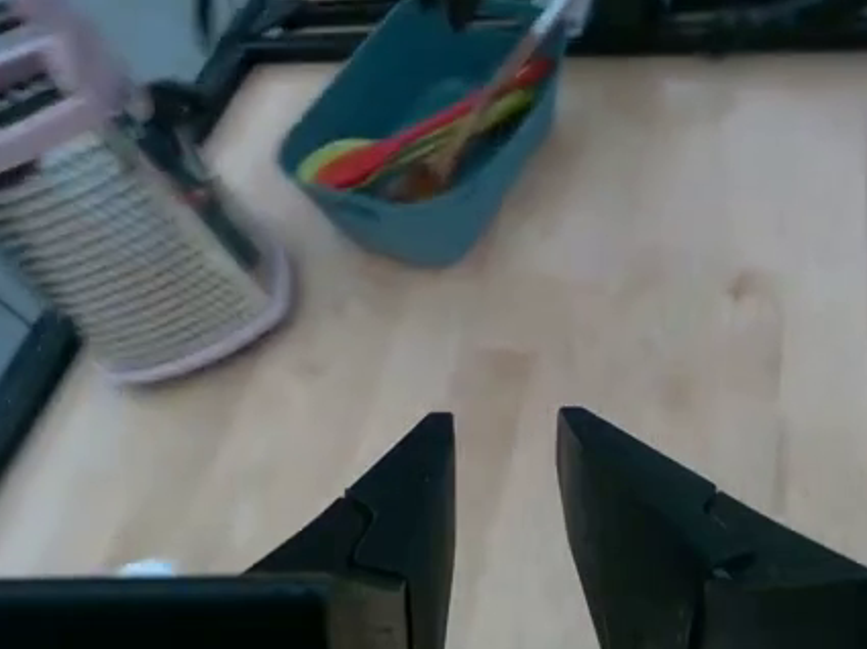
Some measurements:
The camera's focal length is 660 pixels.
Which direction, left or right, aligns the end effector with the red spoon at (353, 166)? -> left
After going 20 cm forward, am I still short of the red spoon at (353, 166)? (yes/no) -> yes
